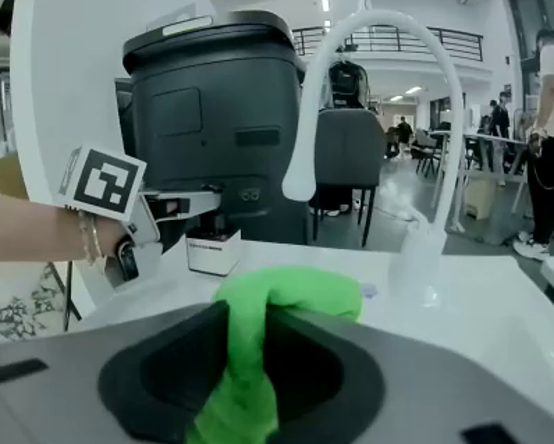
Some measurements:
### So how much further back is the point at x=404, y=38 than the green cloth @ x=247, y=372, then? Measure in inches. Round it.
136

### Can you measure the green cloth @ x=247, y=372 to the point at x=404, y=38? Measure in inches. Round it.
249

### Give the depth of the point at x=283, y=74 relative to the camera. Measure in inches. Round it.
19

